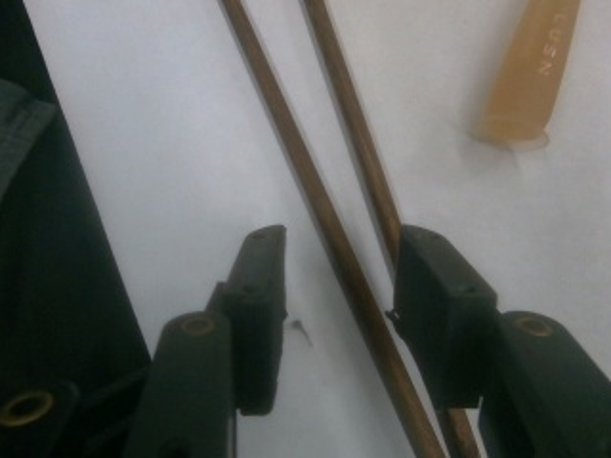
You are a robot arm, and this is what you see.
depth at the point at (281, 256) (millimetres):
94
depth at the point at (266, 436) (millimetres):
127
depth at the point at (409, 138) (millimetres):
131
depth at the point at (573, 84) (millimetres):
133
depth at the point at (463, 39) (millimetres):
132
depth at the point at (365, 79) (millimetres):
131
